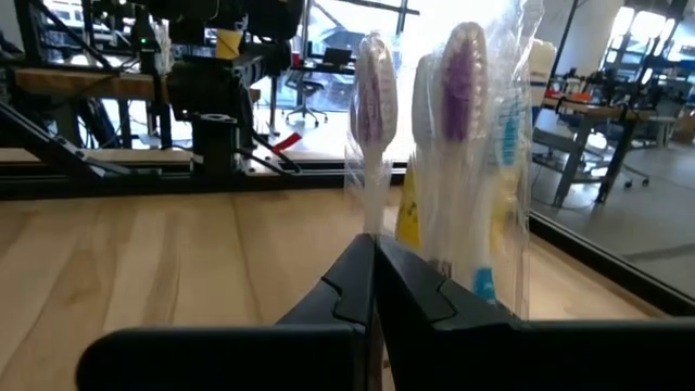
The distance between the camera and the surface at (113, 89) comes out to 46 inches.
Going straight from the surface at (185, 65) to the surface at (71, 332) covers 11 inches.
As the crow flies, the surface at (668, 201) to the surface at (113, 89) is 170 inches.
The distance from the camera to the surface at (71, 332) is 9 inches.
